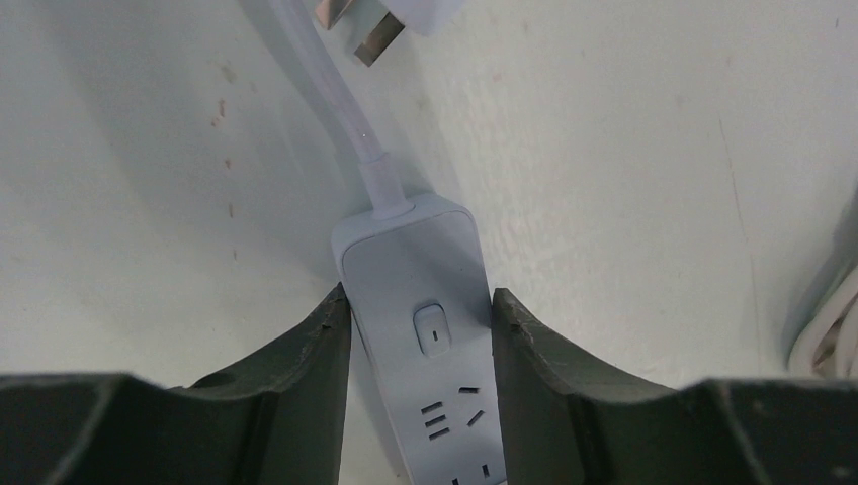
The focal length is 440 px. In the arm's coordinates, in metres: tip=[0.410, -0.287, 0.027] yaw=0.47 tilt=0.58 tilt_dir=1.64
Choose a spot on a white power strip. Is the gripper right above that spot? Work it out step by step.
White power strip: pixel (409, 257)
Going straight down, the gripper lands at: (427, 298)
Gap right in the picture ≈ -0.008 m
Gap up in the picture ≈ 0.020 m
Picture right, in the arm's axes = (cos(yaw), sin(yaw)) = (cos(0.47), sin(0.47)) = (0.892, 0.453)
Picture up, in the arm's axes = (-sin(yaw), cos(yaw)) = (-0.453, 0.892)
Move = gap right · picture right + gap up · picture up = -0.008 · (0.892, 0.453) + 0.020 · (-0.453, 0.892) = (-0.016, 0.014) m
Goal = tip + move = (0.410, -0.287) + (-0.016, 0.014) = (0.394, -0.273) m
Length of the move = √((-0.016)² + 0.014²) = 0.021 m
Lined up (within 0.02 m)? 0.021 ≥ 0.02, so no
